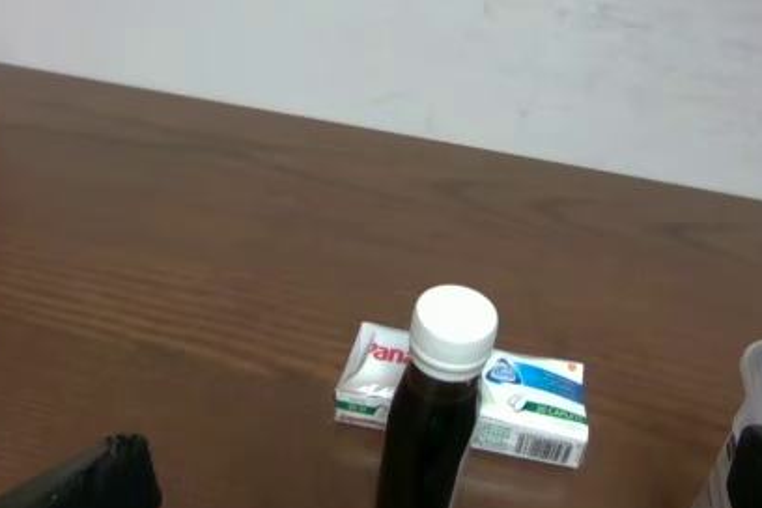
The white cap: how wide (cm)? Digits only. 2.9
